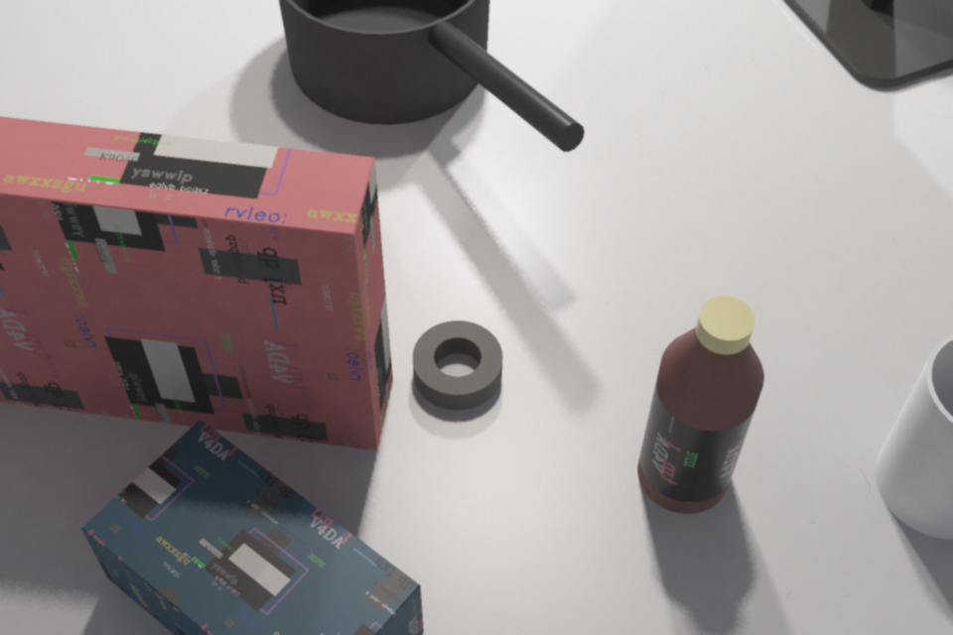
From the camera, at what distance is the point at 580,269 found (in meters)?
0.904

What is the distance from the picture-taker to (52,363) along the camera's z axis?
78.2 centimetres

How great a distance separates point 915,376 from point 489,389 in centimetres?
29.3

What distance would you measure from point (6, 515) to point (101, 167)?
25.5 centimetres

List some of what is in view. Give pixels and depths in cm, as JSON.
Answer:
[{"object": "bottle", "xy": [701, 409], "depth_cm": 69.2}]

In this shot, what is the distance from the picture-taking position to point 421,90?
38.10 inches

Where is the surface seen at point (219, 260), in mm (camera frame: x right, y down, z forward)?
(-139, -31, 671)

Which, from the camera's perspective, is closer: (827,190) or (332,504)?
(332,504)

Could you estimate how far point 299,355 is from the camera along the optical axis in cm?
73.4

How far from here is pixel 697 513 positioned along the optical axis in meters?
0.786

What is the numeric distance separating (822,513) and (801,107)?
0.370 m

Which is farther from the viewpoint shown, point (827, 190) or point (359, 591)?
point (827, 190)

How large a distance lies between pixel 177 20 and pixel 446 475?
0.503 meters

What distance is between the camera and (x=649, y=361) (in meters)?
0.855

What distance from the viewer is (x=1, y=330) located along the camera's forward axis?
75.9 centimetres

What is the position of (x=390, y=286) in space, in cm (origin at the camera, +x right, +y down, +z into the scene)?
(-6.2, -2.2, 89.3)

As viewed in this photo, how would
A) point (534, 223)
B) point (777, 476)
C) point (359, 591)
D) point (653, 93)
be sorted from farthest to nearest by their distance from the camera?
point (653, 93) → point (534, 223) → point (777, 476) → point (359, 591)

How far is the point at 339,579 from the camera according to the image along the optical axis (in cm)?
68.4
